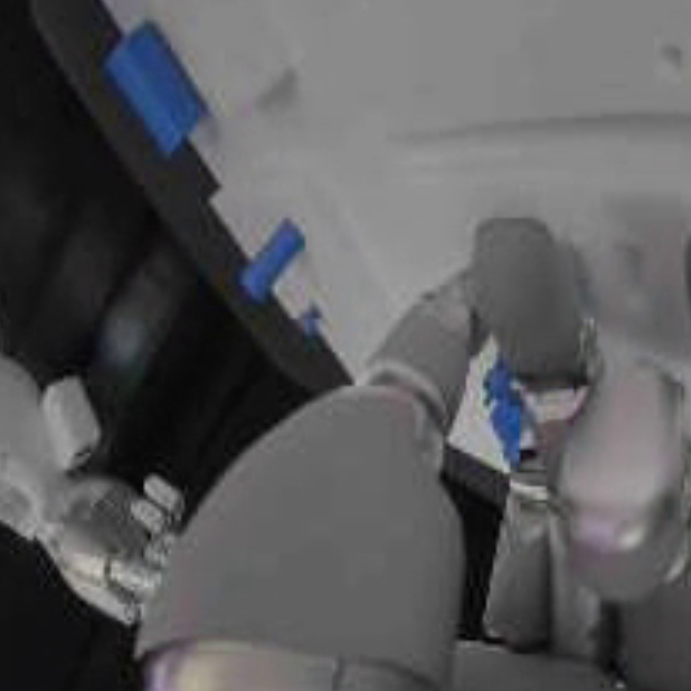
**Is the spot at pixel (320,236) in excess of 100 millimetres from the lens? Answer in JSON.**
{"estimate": true}

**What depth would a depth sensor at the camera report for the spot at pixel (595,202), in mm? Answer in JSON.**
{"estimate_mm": 102}

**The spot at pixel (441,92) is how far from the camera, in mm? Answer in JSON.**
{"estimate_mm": 112}

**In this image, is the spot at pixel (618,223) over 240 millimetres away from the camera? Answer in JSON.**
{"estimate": false}

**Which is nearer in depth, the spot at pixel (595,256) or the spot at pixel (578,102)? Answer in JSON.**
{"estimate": "spot at pixel (578,102)"}

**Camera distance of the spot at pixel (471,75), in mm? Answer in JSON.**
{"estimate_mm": 101}

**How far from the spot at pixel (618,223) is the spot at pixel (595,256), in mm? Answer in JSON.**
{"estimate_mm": 13}

